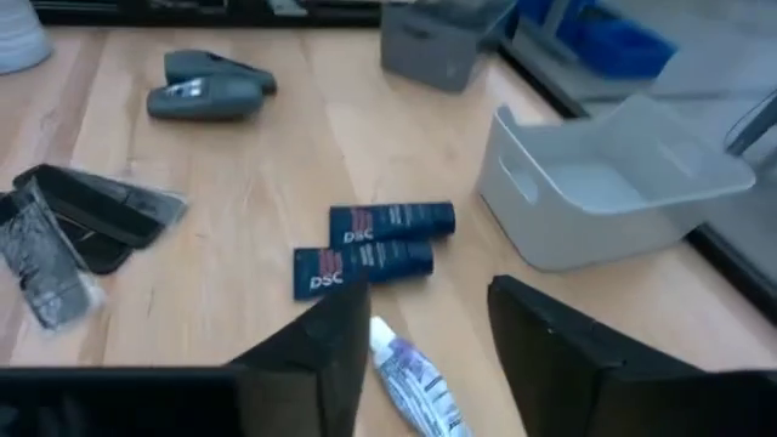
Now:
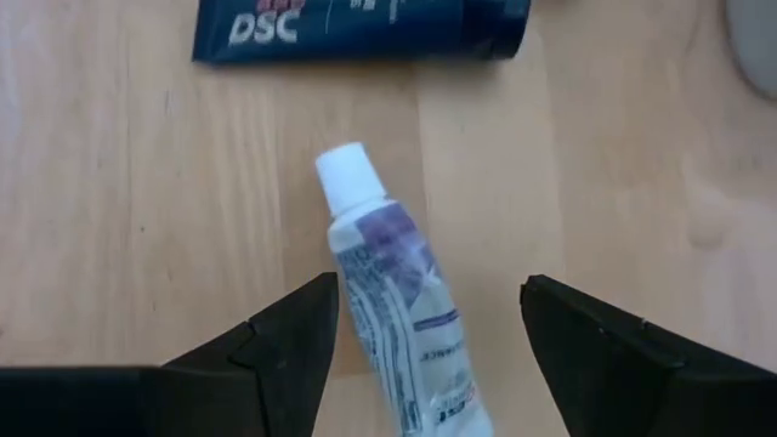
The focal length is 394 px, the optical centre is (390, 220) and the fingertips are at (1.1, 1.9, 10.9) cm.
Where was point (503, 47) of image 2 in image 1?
[427, 270]
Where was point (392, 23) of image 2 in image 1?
[382, 269]
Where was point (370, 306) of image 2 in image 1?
[403, 384]
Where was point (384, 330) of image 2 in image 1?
[411, 399]
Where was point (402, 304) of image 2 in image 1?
[416, 380]
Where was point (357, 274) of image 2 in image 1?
[392, 372]
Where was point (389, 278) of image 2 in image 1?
[407, 369]
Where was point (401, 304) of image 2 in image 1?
[415, 380]
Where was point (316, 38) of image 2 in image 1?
[350, 280]
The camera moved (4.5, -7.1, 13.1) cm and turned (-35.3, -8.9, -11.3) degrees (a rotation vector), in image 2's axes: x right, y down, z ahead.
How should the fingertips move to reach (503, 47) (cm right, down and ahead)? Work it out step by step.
In image 1: (427, 270)
Lens distortion: small, but the parallax is too slight for a reliable depth
Estimated depth ≈ 11.4 cm
Right of the camera = (x - centre x) × depth / focal length = (503 - 390) × 11.4 / 394 = 3.3 cm
Down from the camera = (y - centre y) × depth / focal length = (47 - 220) × 11.4 / 394 = -5.0 cm
Offset = (right, down, depth) - fingertips = (3.3, -5.0, 11.4) - (1.1, 1.9, 10.9) = (2.2, -6.9, 0.5) cm
Is that point where the fingertips would close? no
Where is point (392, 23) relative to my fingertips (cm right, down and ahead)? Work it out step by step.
In image 1: (382, 269)
Lens distortion: small
Without the rotation = (382, 269) rotated by (35.3, 8.9, 11.3) degrees = (464, 13)
Disparity in x = 464 - 392 = 72 px
Pixels from centre = 464 - 390 = 74 px
Depth = (focal length × move right - pixels from centre × move ahead) / disparity = (394 × 4.5 - 74 × 13.1) / 72 = (1773 - 969.4) / 72 = 803.6 / 72 = 11.2 cm
Right of the camera = (x - centre x) × depth / focal length = (392 - 390) × 11.2 / 394 = 0.1 cm
Down from the camera = (y - centre y) × depth / focal length = (23 - 220) × 11.2 / 394 = -5.6 cm
Offset = (right, down, depth) - fingertips = (0.1, -5.6, 11.2) - (1.1, 1.9, 10.9) = (-1.0, -7.5, 0.3) cm
Is that point where the fingertips would close? no
